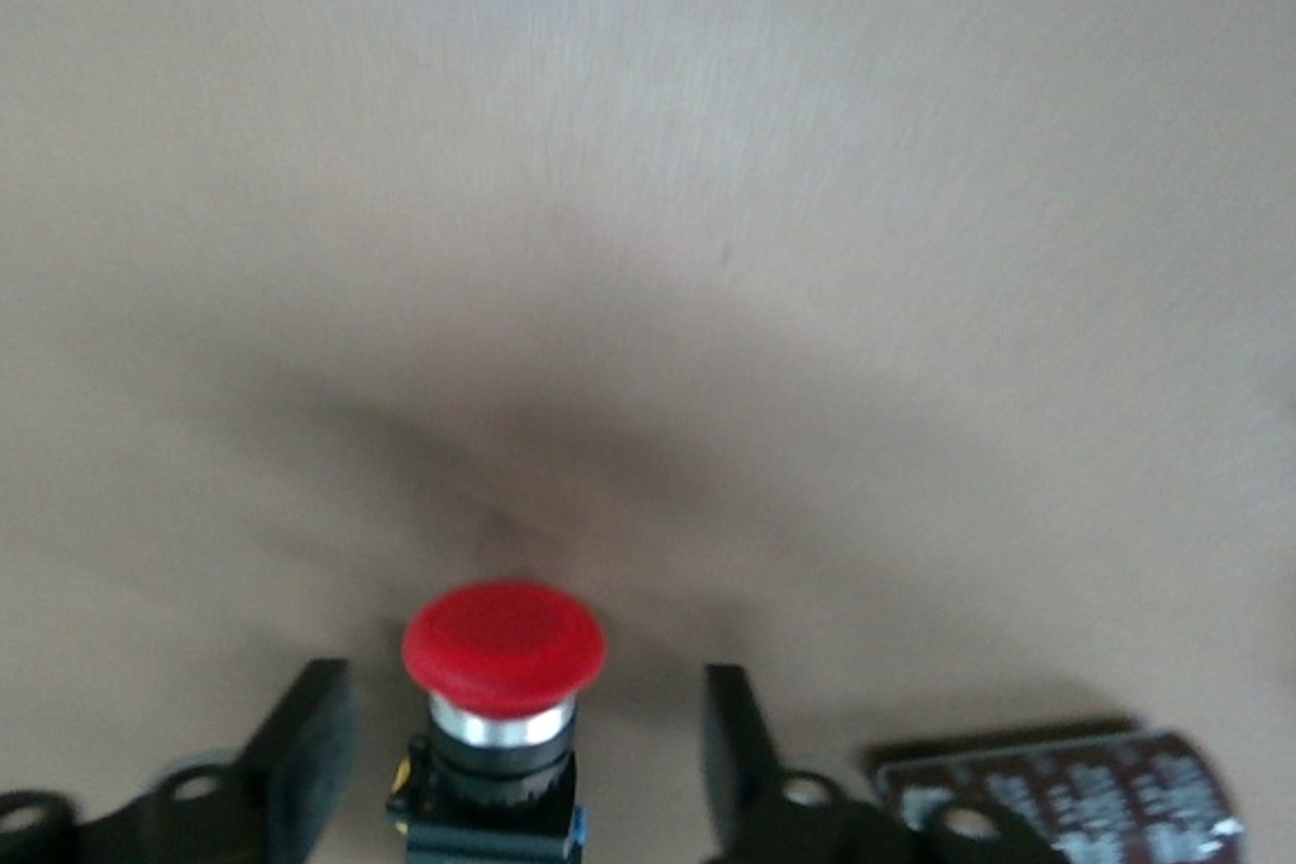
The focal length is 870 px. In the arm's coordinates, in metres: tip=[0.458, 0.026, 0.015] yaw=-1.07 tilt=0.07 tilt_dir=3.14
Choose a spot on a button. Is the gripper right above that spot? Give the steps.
Button: pixel (506, 644)
Where the gripper would land: (532, 706)
Gap right in the image ≈ -0.004 m
Gap up in the image ≈ 0.015 m
Image right, in the arm's axes = (cos(yaw), sin(yaw)) = (cos(-1.07), sin(-1.07)) = (0.480, -0.877)
Image up, in the arm's axes = (-sin(yaw), cos(yaw)) = (0.877, 0.480)
Move = gap right · image right + gap up · image up = -0.004 · (0.480, -0.877) + 0.015 · (0.877, 0.480) = (0.011, 0.011) m
Goal = tip + move = (0.458, 0.026) + (0.011, 0.011) = (0.469, 0.037) m
Distance to move = √(0.011² + 0.011²) = 0.016 m
Lined up (within 0.02 m)? 0.016 < 0.02, so yes
